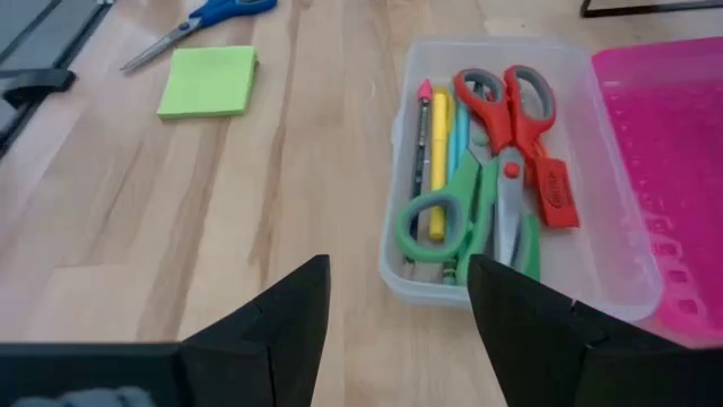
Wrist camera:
Would a gripper nudging the orange eraser near (558, 209) straight to the image's closest side edge push it left or right? right
If you push the orange eraser near (558, 209) sideways from its left side, as seen from the camera, does it move away from the gripper or toward the gripper? away from the gripper
With x increasing rightward, is the step dx from the pink tray near (661, 78) to the image centre positive? no
